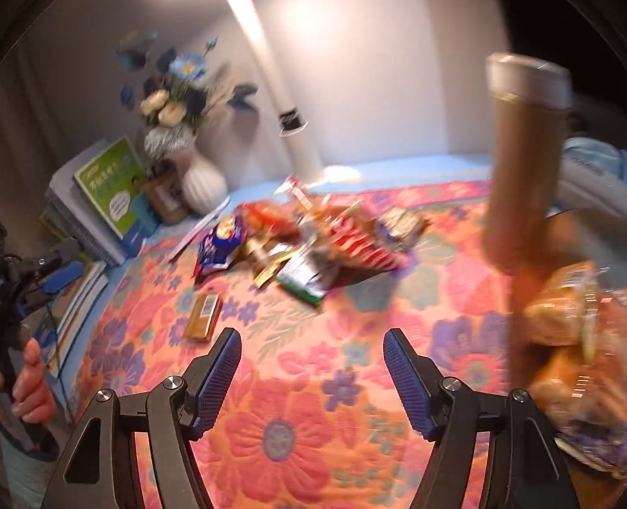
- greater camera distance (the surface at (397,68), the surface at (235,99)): the surface at (235,99)
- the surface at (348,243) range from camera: 20.0 centimeters
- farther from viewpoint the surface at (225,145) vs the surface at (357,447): the surface at (225,145)
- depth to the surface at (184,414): 6.1 centimeters
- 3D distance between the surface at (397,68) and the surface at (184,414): 47.6 centimeters
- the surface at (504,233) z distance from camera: 18.7 centimeters
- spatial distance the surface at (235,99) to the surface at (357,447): 51.7 centimeters
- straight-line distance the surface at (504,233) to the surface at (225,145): 50.8 centimeters
